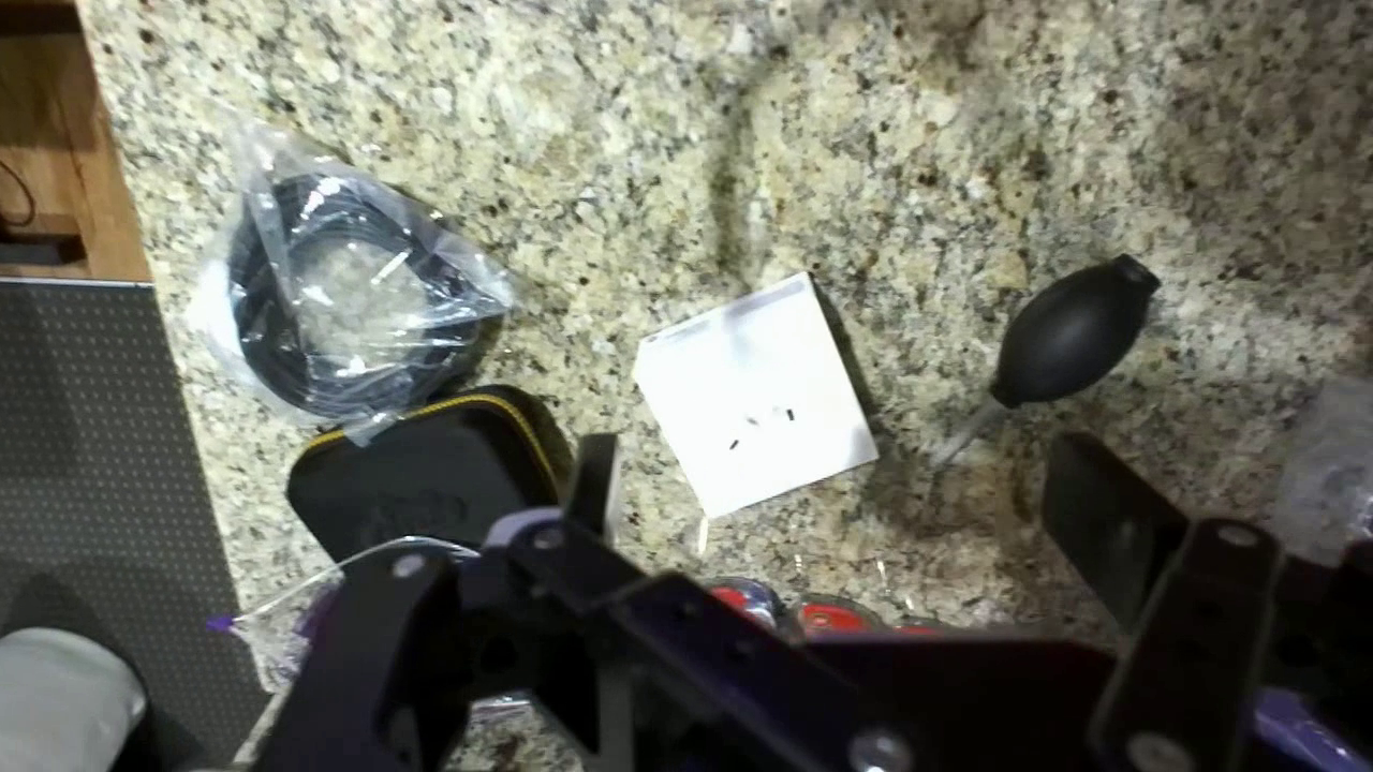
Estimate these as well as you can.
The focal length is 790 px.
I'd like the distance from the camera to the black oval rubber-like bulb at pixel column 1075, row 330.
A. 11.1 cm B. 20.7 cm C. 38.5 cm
C
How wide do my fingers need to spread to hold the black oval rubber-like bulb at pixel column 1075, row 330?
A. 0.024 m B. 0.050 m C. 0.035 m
B
